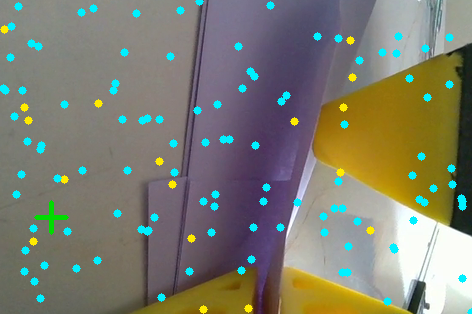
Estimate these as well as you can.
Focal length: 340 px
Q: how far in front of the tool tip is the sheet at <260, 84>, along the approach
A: 3.3 centimetres.
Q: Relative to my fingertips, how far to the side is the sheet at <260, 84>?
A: 0.2 centimetres left.
